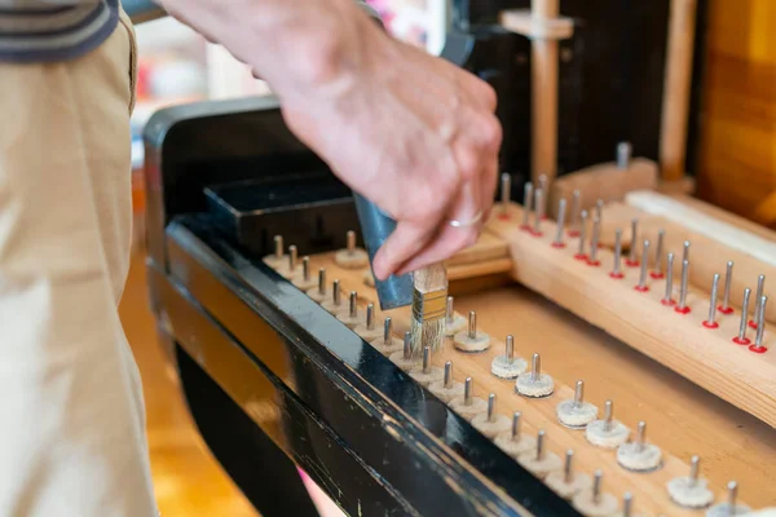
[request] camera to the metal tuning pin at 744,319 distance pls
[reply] 92.7 cm
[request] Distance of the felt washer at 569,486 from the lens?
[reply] 78.7 cm
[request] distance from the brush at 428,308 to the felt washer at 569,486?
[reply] 14.7 cm
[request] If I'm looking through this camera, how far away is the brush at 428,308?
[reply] 88.5 cm
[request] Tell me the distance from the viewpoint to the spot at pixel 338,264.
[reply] 108.8 cm
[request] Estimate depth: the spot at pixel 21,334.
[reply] 77.1 cm
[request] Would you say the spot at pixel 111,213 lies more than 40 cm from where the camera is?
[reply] yes
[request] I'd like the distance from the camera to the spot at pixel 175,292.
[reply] 115.0 cm
